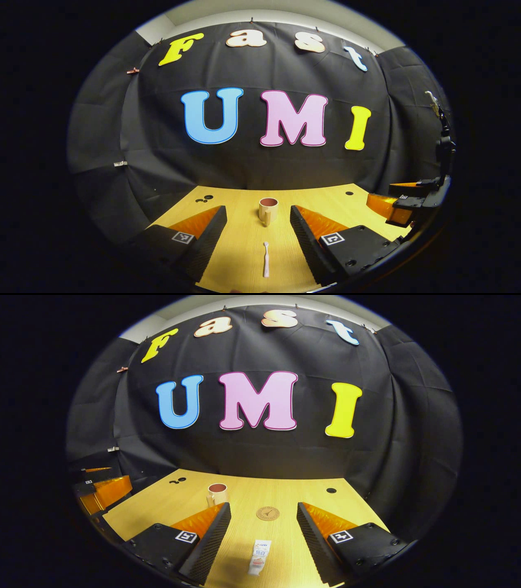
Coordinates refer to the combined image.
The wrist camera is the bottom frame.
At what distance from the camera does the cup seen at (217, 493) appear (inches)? About 17.8 inches
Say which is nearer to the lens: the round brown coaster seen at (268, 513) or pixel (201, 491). The round brown coaster seen at (268, 513)
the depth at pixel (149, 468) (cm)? About 71.3 centimeters
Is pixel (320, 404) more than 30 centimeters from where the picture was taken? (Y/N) Y
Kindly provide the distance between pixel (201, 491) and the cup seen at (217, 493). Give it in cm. About 21.3 centimeters
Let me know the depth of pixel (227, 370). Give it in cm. About 54.3 centimeters
